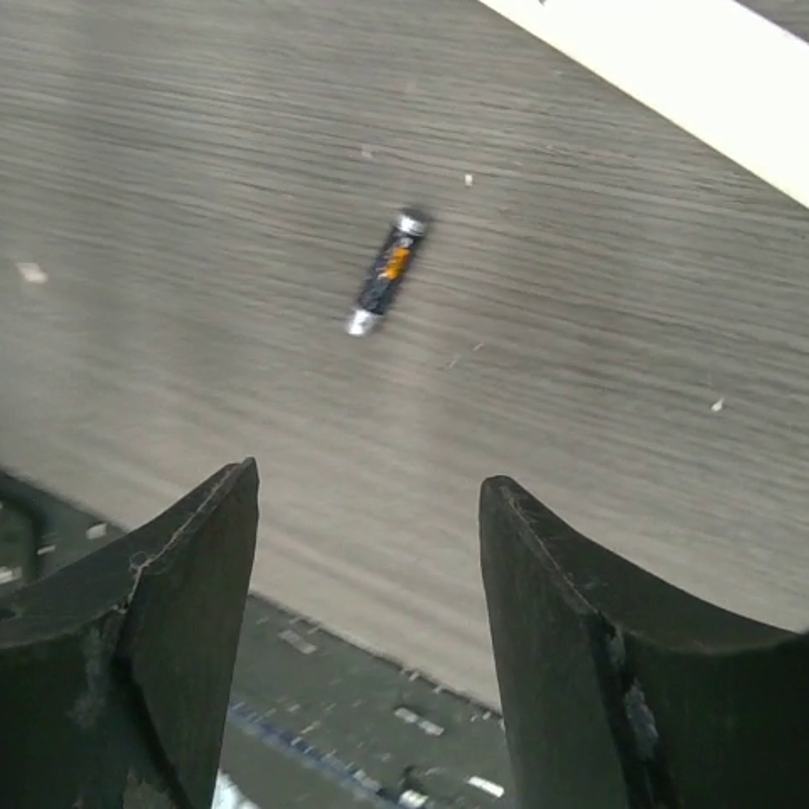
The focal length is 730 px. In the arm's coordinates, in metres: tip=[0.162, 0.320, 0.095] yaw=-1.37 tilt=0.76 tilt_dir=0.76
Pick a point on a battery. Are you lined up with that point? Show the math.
Battery: at (413, 223)
Where the gripper would land, going straight down: (500, 397)
Offset right in the image ≈ -0.028 m
Offset up in the image ≈ 0.052 m
Image right, in the arm's axes = (cos(yaw), sin(yaw)) = (cos(-1.37), sin(-1.37)) = (0.199, -0.980)
Image up, in the arm's axes = (-sin(yaw), cos(yaw)) = (0.980, 0.199)
Move = offset right × image right + offset up × image up = -0.028 × (0.199, -0.980) + 0.052 × (0.980, 0.199) = (0.045, 0.038) m
Goal = tip + move = (0.162, 0.320) + (0.045, 0.038) = (0.207, 0.358) m
Length of the move = √(0.045² + 0.038²) = 0.059 m
Lined up (within 0.02 m)? 0.059 ≥ 0.02, so no
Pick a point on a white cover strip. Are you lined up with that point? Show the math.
White cover strip: at (799, 118)
Where the gripper would land, going straight down: (500, 397)
Offset right in the image ≈ 0.072 m
Offset up in the image ≈ 0.077 m
Image right, in the arm's axes = (cos(yaw), sin(yaw)) = (cos(-1.37), sin(-1.37)) = (0.199, -0.980)
Image up, in the arm's axes = (-sin(yaw), cos(yaw)) = (0.980, 0.199)
Move = offset right × image right + offset up × image up = 0.072 × (0.199, -0.980) + 0.077 × (0.980, 0.199) = (0.090, -0.055) m
Goal = tip + move = (0.162, 0.320) + (0.090, -0.055) = (0.252, 0.265) m
Length of the move = √(0.090² + (-0.055)²) = 0.105 m
Lined up (within 0.02 m)? 0.105 ≥ 0.02, so no
